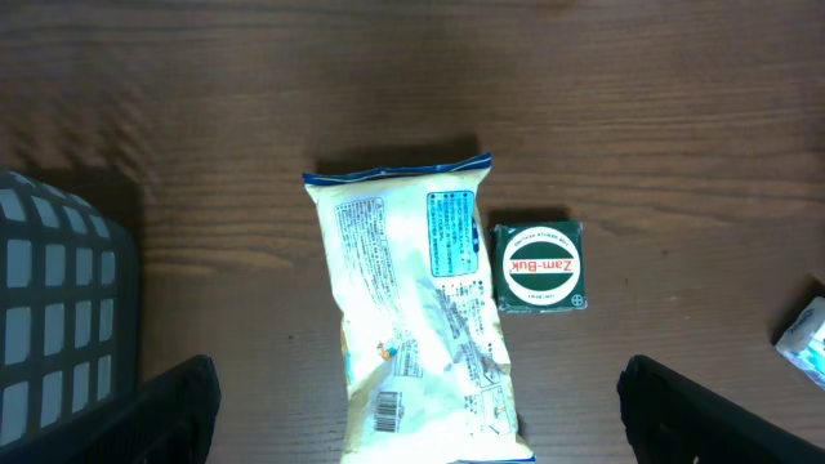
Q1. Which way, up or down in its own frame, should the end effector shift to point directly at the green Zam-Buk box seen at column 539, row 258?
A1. down

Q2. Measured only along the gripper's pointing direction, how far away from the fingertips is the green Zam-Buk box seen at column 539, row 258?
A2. 18.9 cm

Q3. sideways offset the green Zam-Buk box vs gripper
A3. right: 8.8 cm

